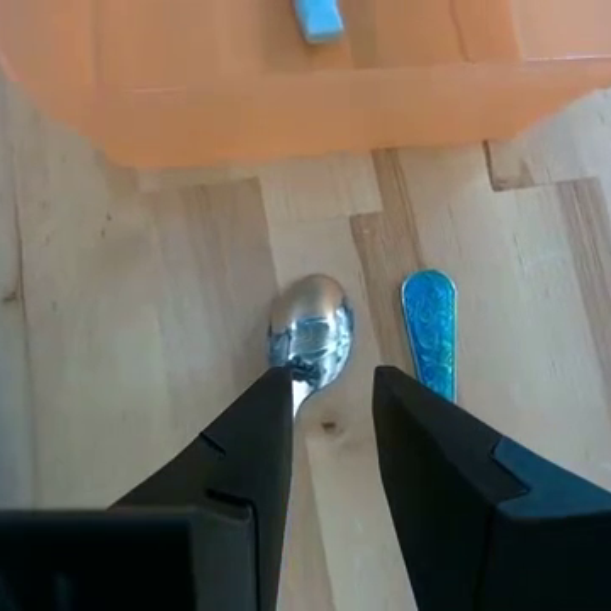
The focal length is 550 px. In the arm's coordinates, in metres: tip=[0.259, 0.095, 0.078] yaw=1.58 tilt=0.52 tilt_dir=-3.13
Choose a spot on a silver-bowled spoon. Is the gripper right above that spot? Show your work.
Silver-bowled spoon: at (313, 321)
Spot straight below the gripper: (324, 393)
Offset right in the image ≈ -0.004 m
Offset up in the image ≈ 0.025 m
Image right, in the arm's axes = (cos(yaw), sin(yaw)) = (cos(1.58), sin(1.58)) = (-0.009, 1.000)
Image up, in the arm's axes = (-sin(yaw), cos(yaw)) = (-1.000, -0.009)
Move = offset right · image right + offset up · image up = -0.004 · (-0.009, 1.000) + 0.025 · (-1.000, -0.009) = (-0.025, -0.004) m
Goal = tip + move = (0.259, 0.095) + (-0.025, -0.004) = (0.234, 0.091) m
Distance to move = √((-0.025)² + (-0.004)²) = 0.025 m
Lined up (within 0.02 m)? 0.025 ≥ 0.02, so no
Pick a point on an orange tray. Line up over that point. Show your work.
Orange tray: at (248, 92)
Spot straight below the gripper: (324, 393)
Offset right in the image ≈ -0.022 m
Offset up in the image ≈ 0.077 m
Image right, in the arm's axes = (cos(yaw), sin(yaw)) = (cos(1.58), sin(1.58)) = (-0.009, 1.000)
Image up, in the arm's axes = (-sin(yaw), cos(yaw)) = (-1.000, -0.009)
Move = offset right · image right + offset up · image up = -0.022 · (-0.009, 1.000) + 0.077 · (-1.000, -0.009) = (-0.077, -0.023) m
Goal = tip + move = (0.259, 0.095) + (-0.077, -0.023) = (0.182, 0.072) m
Distance to move = √((-0.077)² + (-0.023)²) = 0.080 m
Lined up before moving (within 0.02 m)? 0.080 ≥ 0.02, so no
